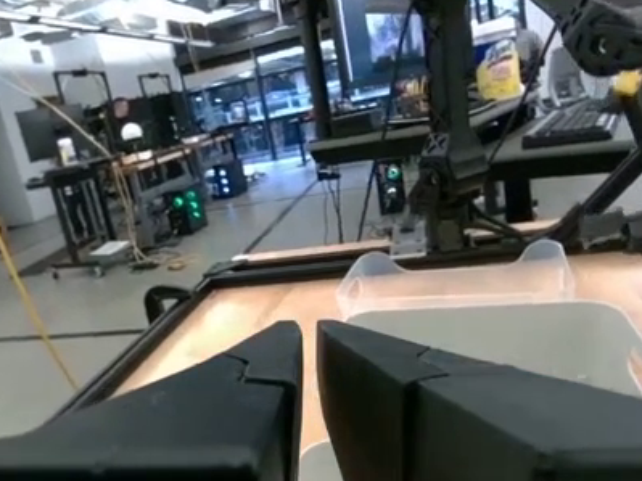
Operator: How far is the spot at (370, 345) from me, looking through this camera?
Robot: Close to 3.4 in.
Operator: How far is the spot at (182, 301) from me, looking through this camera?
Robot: Close to 29.4 in.
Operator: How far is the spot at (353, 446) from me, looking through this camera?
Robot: Close to 3.2 in.
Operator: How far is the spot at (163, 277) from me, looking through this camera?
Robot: Close to 133.6 in.
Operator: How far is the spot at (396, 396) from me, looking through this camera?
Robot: Close to 2.5 in.
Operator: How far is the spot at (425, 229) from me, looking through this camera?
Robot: Close to 33.3 in.
